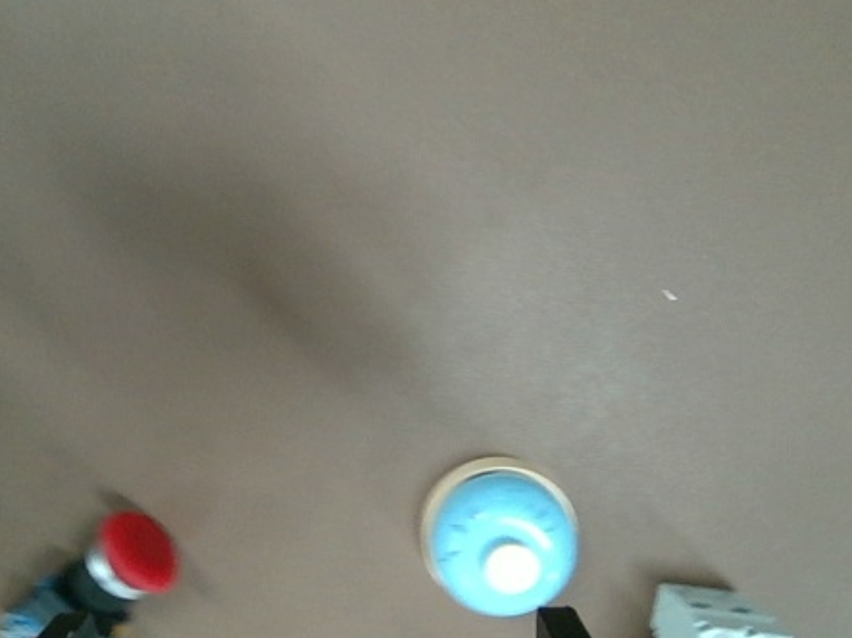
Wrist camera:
In 'from the camera, the bell is on the ___ of the red button near (116,558)', which option is incorrect, right or left?
left
Which direction, as seen by the camera, would carry the red button near (116,558) toward the bell rather than away from it: left or right?
right
